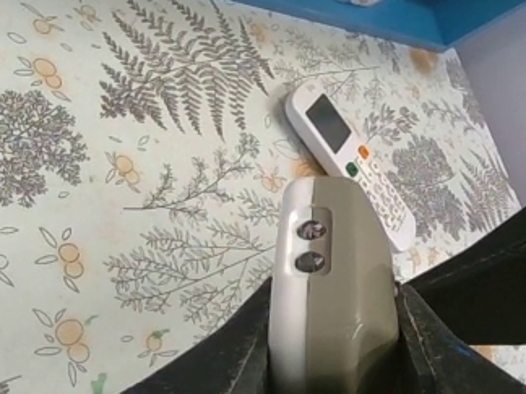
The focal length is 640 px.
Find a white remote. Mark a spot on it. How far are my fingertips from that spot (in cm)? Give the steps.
Where the fingertips would meet: pixel (341, 297), depth: about 14.9 cm
White remote: pixel (344, 156), depth: about 45.5 cm
Ahead = object depth - fingertip depth = 45.5 - 14.9 = 30.6 cm
Right of the fingertips: about -0.1 cm
Down from the fingertips: about -6.3 cm
Total distance = sqrt(ahead^2 + right^2 + down^2) = sqrt(30.6^2 + (-0.1)^2 + (-6.3)^2) = 31.2 cm
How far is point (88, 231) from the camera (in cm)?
30.0
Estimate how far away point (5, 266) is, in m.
0.264
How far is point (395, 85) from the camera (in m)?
0.605
